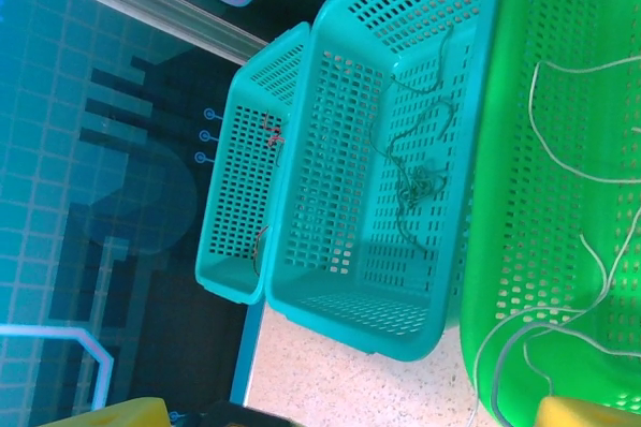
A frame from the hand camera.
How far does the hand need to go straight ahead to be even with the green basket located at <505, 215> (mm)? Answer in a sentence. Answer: The remaining forward travel before the fingers are even with the green basket located at <505, 215> is 182 mm.
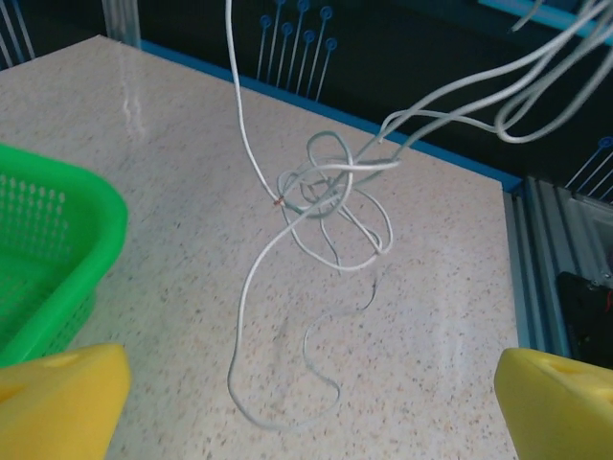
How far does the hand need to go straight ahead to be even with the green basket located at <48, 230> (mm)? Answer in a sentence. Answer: The remaining forward travel before the fingers are even with the green basket located at <48, 230> is 181 mm.
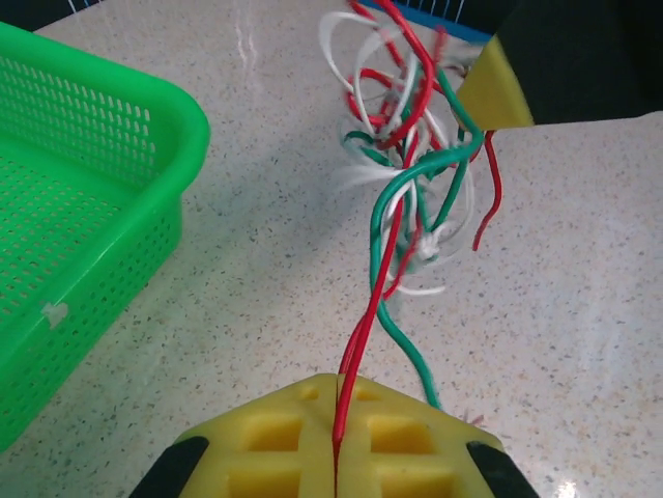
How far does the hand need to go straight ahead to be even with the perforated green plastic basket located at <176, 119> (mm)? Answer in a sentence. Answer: The remaining forward travel before the fingers are even with the perforated green plastic basket located at <176, 119> is 183 mm.
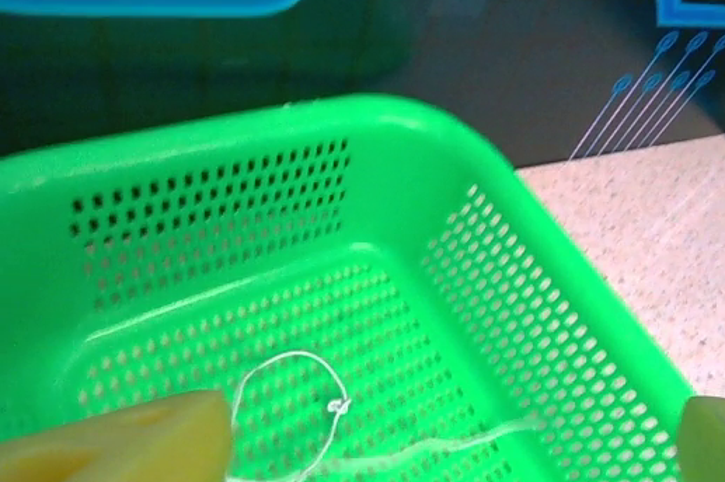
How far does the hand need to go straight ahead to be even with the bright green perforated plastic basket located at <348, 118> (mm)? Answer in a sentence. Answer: The remaining forward travel before the fingers are even with the bright green perforated plastic basket located at <348, 118> is 206 mm.
